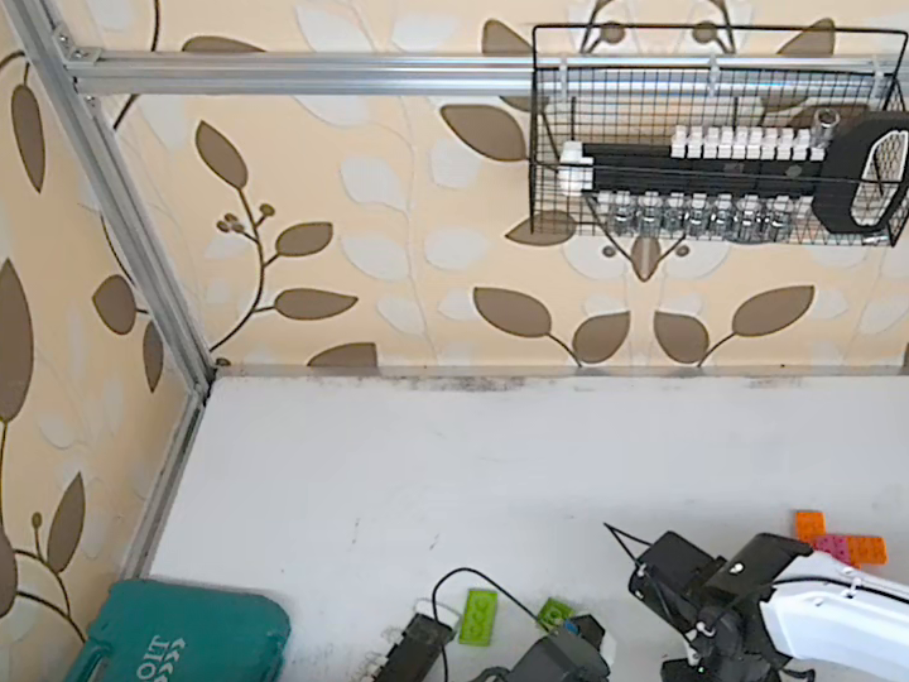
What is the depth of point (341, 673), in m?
0.96
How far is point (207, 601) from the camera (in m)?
0.98
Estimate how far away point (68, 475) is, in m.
0.99
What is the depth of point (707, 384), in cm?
122.3
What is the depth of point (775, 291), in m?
1.17
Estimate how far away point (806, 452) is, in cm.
114.2
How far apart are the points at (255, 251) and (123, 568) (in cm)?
40.8
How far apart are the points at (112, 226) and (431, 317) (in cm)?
37.6
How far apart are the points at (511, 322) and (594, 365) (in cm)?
12.9
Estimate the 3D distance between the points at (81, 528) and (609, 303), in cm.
66.2
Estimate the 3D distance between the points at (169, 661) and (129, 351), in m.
0.44
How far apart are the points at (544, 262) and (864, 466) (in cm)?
46.3
